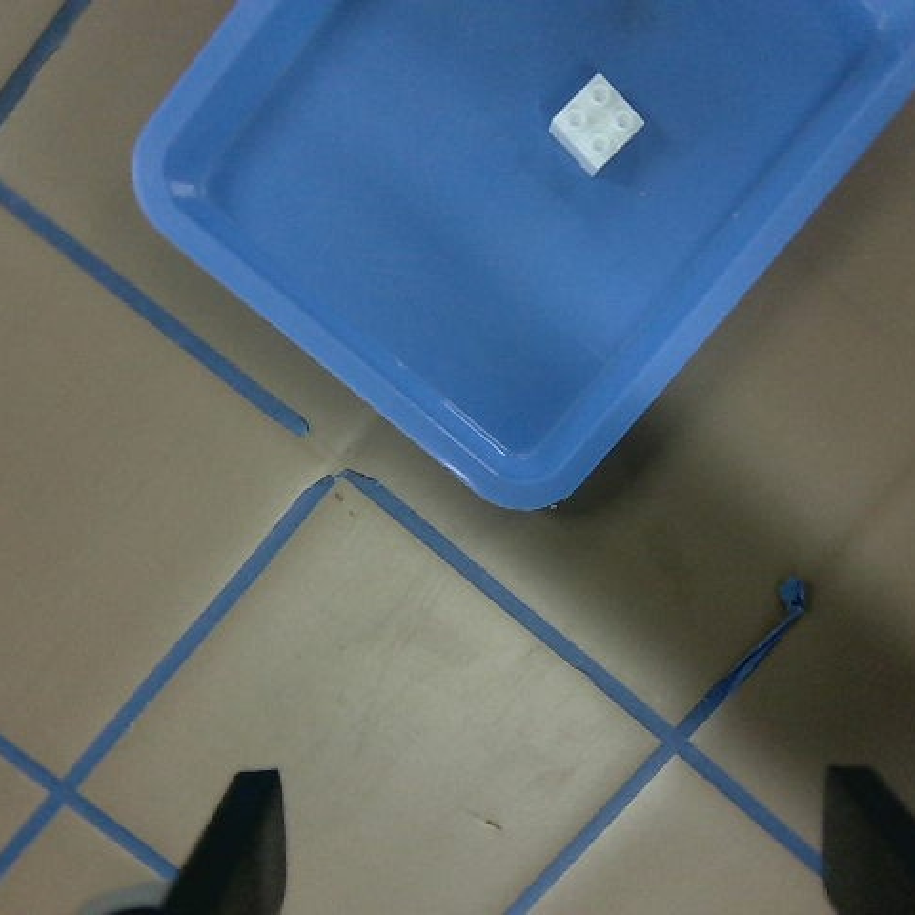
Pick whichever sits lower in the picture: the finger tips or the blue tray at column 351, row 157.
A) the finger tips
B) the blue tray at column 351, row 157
A) the finger tips
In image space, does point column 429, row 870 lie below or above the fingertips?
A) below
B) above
A) below
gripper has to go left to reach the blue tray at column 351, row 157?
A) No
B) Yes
B) Yes
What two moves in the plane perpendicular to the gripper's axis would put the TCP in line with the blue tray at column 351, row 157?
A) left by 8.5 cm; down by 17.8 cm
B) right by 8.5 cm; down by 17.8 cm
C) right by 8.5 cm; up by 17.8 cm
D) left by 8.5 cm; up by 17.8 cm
D) left by 8.5 cm; up by 17.8 cm
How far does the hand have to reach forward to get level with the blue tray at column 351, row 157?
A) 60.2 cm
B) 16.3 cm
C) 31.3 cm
C) 31.3 cm
